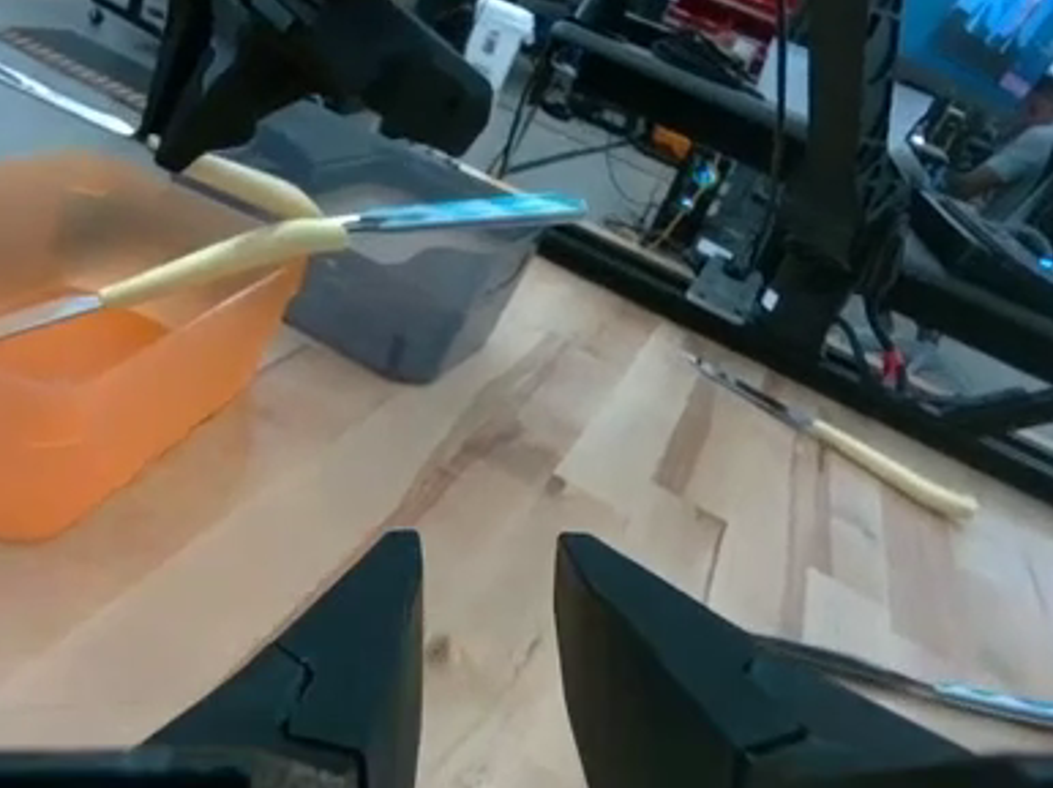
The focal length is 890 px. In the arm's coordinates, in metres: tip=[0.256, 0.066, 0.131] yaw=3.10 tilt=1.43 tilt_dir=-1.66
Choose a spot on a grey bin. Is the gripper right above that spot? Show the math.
Grey bin: pixel (407, 314)
Spot straight below the gripper: below the picture
Offset right in the picture ≈ 0.022 m
Offset up in the picture ≈ 0.334 m
Picture right, in the arm's axes = (cos(yaw), sin(yaw)) = (cos(3.10), sin(3.10)) = (-0.999, 0.042)
Picture up, in the arm's axes = (-sin(yaw), cos(yaw)) = (-0.042, -0.999)
Move = offset right × picture right + offset up × picture up = 0.022 × (-0.999, 0.042) + 0.334 × (-0.042, -0.999) = (-0.036, -0.333) m
New position = tip + move = (0.256, 0.066) + (-0.036, -0.333) = (0.220, -0.267) m
Length of the move = √((-0.036)² + (-0.333)²) = 0.335 m
Lined up (within 0.02 m)? 0.335 ≥ 0.02, so no
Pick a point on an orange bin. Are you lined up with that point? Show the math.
Orange bin: pixel (6, 429)
Spot straight below the gripper: below the picture
Offset right in the picture ≈ -0.101 m
Offset up in the picture ≈ 0.134 m
Picture right, in the arm's axes = (cos(yaw), sin(yaw)) = (cos(3.10), sin(3.10)) = (-0.999, 0.042)
Picture up, in the arm's axes = (-sin(yaw), cos(yaw)) = (-0.042, -0.999)
Move = offset right × picture right + offset up × picture up = -0.101 × (-0.999, 0.042) + 0.134 × (-0.042, -0.999) = (0.095, -0.138) m
New position = tip + move = (0.256, 0.066) + (0.095, -0.138) = (0.351, -0.072) m
Length of the move = √(0.095² + (-0.138)²) = 0.168 m
Lined up (within 0.02 m)? 0.168 ≥ 0.02, so no
